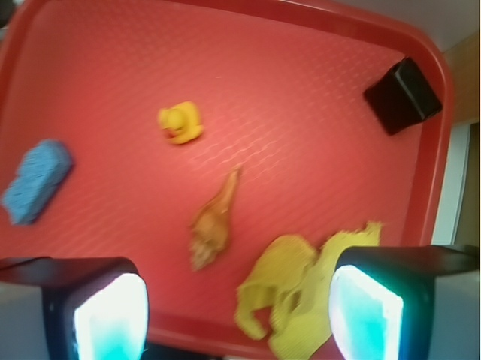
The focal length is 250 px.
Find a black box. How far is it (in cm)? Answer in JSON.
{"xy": [402, 97], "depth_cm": 17.4}
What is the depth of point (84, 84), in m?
0.213
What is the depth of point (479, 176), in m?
0.199
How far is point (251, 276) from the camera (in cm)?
18.7
